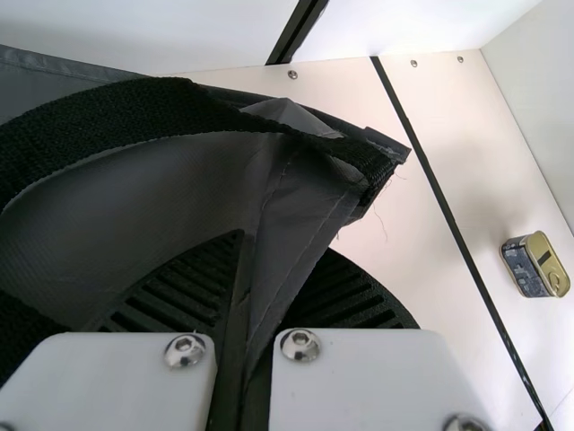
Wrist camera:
**In terms of distance to the camera, which is greater: pixel [345, 242] or pixel [459, 168]? Answer in a sentence.**
Of pixel [345, 242] and pixel [459, 168], the more remote from the camera is pixel [459, 168].

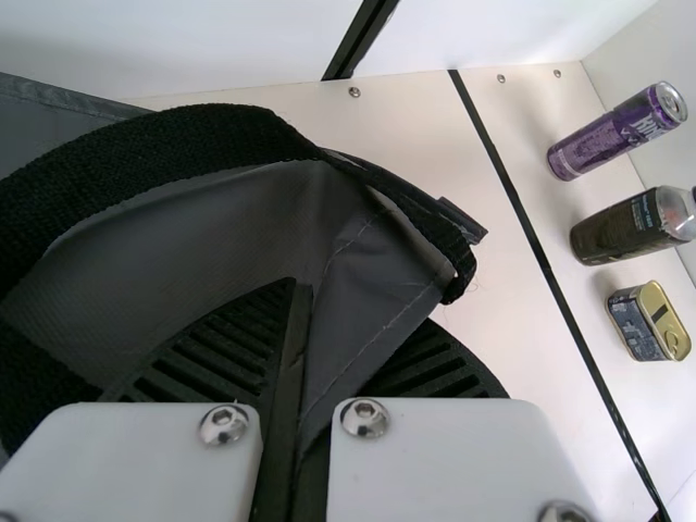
**In terms of distance to the camera, which is greater: pixel [592, 307] or pixel [219, 28]? Answer in a sentence.**
Of pixel [592, 307] and pixel [219, 28], the more remote from the camera is pixel [592, 307].

